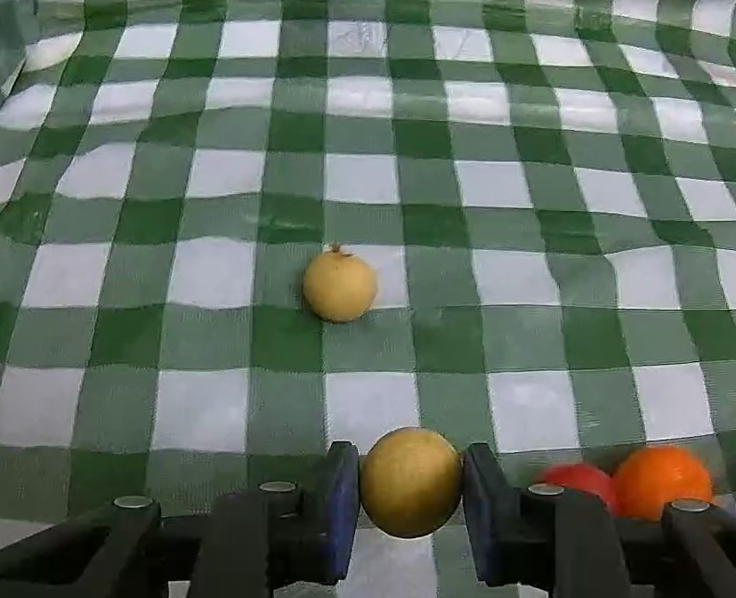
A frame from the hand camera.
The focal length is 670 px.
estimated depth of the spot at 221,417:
0.222 metres
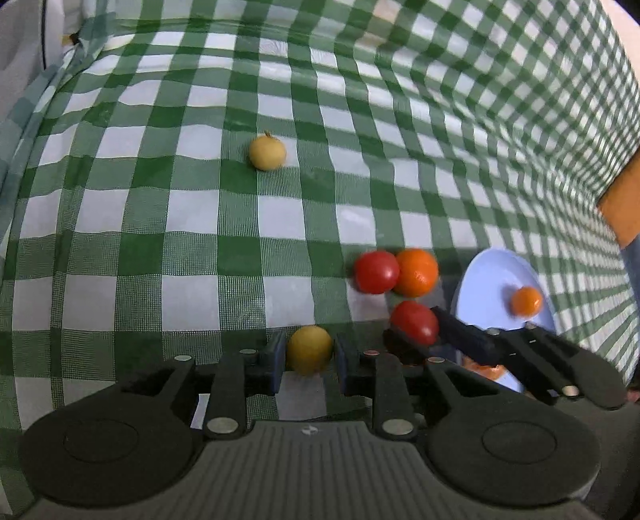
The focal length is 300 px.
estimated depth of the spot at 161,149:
0.179 metres
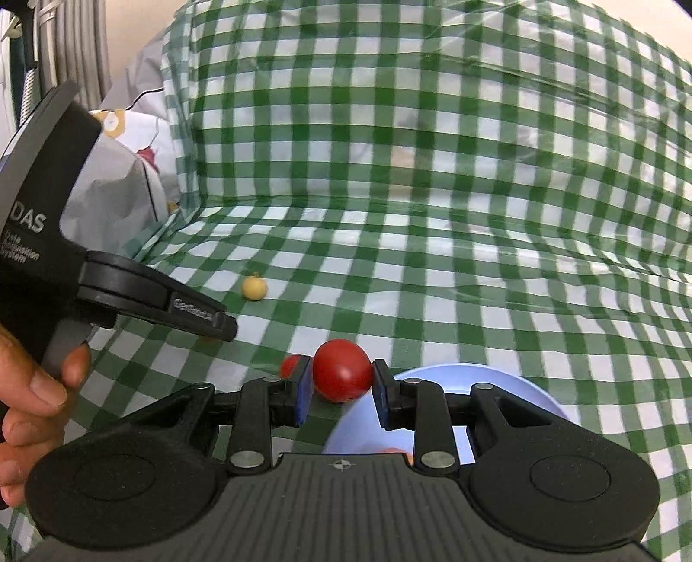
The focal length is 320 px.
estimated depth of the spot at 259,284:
0.331 metres
